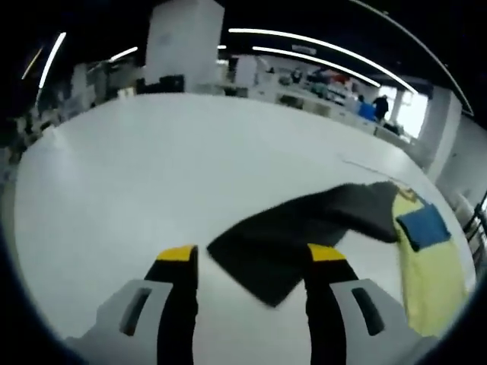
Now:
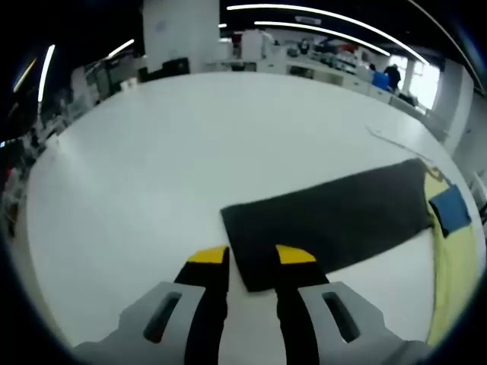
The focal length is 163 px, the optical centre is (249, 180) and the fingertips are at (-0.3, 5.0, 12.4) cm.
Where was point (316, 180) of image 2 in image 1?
[285, 198]
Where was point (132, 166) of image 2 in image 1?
[122, 170]
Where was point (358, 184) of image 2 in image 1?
[321, 201]
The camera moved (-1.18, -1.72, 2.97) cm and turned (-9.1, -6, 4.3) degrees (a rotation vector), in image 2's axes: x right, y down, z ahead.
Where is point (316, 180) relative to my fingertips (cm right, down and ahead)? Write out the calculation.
Same point in image 1: (285, 198)
Lens distortion: too large to triangulate
Estimated depth ~ 19.3 cm
Right of the camera ~ 8.4 cm
Down from the camera ~ 0.1 cm
Offset = (right, down, depth) - fingertips = (8.4, 0.1, 19.3) - (-0.3, 5.0, 12.4) = (8.7, -4.9, 6.9) cm
Between the fingers? no
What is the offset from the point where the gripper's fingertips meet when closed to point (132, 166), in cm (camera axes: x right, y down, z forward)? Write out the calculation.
Same point in image 1: (122, 170)
Lens distortion: too large to triangulate
Estimated depth ~ 21.3 cm
Right of the camera ~ -18.9 cm
Down from the camera ~ -2.3 cm
Offset = (right, down, depth) - fingertips = (-18.9, -2.3, 21.3) - (-0.3, 5.0, 12.4) = (-18.6, -7.3, 8.9) cm
Between the fingers? no
